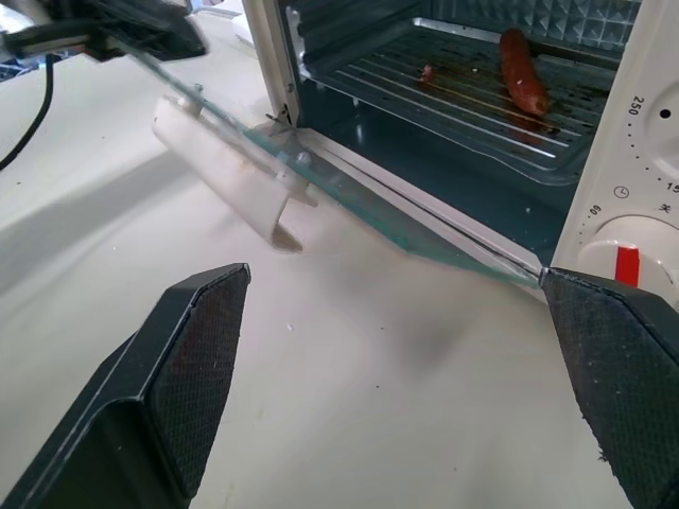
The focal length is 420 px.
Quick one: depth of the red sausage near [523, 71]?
28.5 cm.
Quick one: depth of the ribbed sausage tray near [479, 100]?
29.4 cm.
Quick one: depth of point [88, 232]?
35.9 cm.
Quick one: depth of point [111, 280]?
31.5 cm.
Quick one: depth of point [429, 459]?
19.9 cm.
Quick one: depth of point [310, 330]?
25.9 cm.
